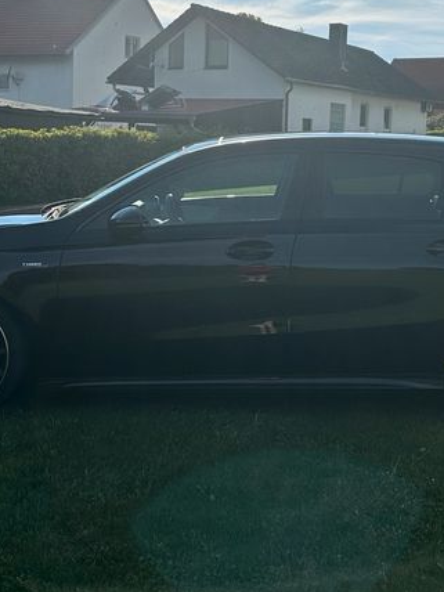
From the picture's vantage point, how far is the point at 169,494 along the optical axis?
3.90 metres

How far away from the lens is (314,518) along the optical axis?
12.1ft

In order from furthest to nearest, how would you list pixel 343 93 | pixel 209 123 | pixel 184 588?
pixel 343 93 → pixel 209 123 → pixel 184 588

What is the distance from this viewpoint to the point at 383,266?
15.2 ft

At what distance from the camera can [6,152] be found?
59.2ft

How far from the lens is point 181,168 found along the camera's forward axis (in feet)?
16.2

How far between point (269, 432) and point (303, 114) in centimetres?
3171

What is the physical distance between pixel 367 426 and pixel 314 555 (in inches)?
57.4

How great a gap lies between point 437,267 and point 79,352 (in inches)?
76.7

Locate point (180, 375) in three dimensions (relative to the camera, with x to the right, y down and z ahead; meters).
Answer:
(-0.22, 0.41, 4.74)

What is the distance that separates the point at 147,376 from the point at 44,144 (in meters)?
15.1

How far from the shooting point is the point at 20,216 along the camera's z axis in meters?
5.19

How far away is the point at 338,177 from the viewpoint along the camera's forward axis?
4.79 m

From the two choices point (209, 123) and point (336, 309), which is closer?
point (336, 309)

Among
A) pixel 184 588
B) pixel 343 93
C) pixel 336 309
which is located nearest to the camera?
pixel 184 588

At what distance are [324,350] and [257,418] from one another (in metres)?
0.53

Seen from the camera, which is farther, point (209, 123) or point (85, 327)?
point (209, 123)

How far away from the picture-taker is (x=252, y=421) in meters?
4.80

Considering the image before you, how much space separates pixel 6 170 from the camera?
18126 millimetres

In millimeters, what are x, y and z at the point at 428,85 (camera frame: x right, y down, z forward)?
(15664, -16005, 65051)

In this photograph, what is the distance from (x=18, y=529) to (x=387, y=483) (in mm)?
1594

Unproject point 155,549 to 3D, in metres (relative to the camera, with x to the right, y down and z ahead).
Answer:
(-0.25, 0.94, 3.43)

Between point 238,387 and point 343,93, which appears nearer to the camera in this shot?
point 238,387
